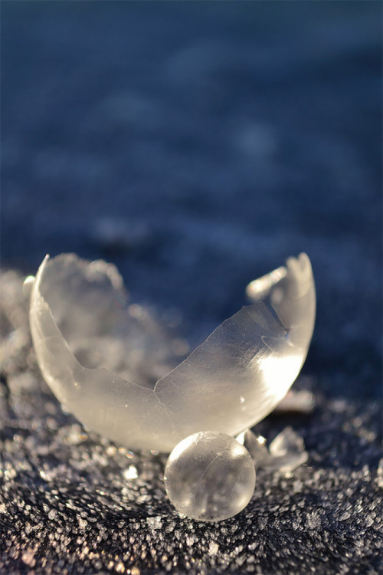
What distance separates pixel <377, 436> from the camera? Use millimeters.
approximately 168 millimeters
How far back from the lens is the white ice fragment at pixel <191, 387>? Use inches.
approximately 6 inches
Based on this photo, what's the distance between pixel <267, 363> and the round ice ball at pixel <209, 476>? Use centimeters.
approximately 2 centimeters
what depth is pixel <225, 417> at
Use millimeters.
approximately 147 millimeters
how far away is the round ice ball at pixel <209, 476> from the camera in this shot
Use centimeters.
approximately 14 centimeters
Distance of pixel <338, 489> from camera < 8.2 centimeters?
no
